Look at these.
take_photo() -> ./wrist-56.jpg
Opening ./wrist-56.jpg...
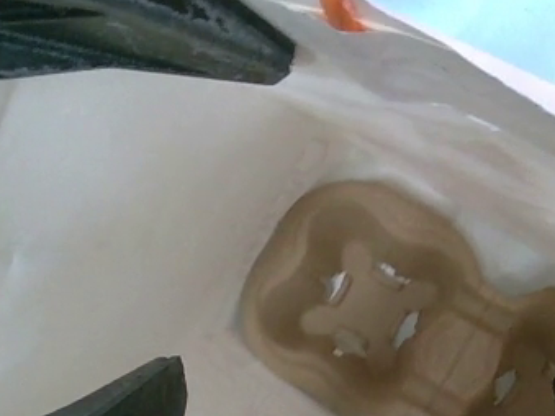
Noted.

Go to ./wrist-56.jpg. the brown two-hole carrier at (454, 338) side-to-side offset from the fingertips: Right by 4.5 centimetres
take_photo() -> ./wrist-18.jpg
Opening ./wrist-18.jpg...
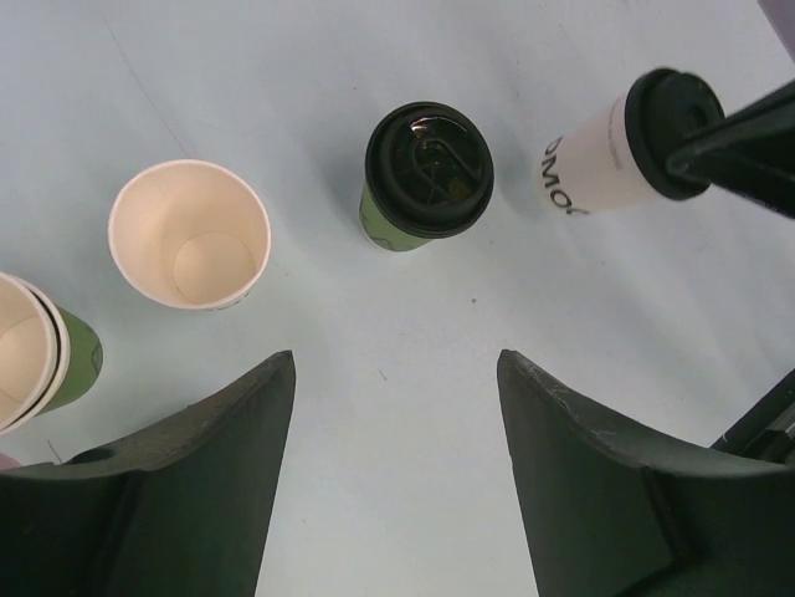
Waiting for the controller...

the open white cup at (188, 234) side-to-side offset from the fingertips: Left by 15.9 centimetres
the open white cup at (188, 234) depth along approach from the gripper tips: 19.1 centimetres
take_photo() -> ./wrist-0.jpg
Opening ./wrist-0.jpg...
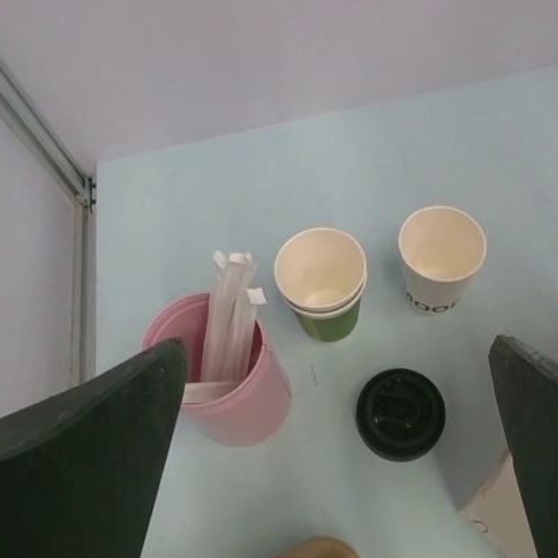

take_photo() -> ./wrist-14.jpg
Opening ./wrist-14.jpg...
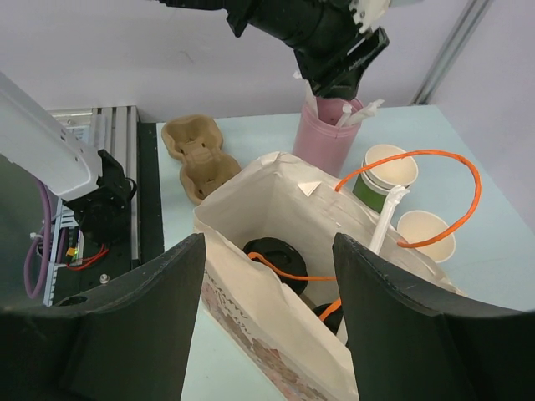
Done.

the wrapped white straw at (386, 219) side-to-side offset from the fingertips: Right by 10.2 centimetres
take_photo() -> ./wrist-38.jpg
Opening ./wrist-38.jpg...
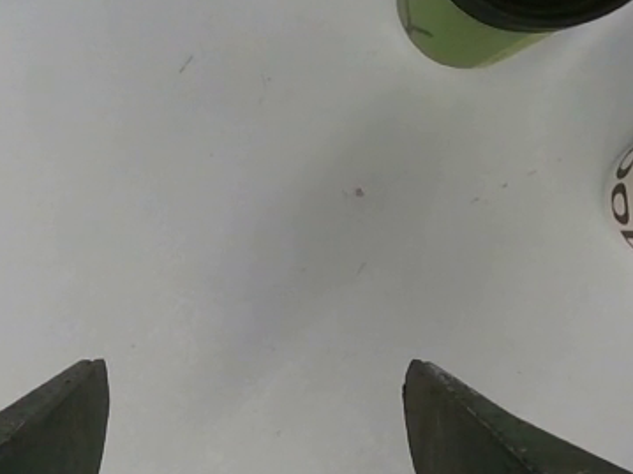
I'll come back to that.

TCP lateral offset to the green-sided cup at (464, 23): Right by 7.5 centimetres
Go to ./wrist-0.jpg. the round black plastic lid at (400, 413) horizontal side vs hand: Right
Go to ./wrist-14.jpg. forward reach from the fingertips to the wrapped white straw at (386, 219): 8.7 centimetres
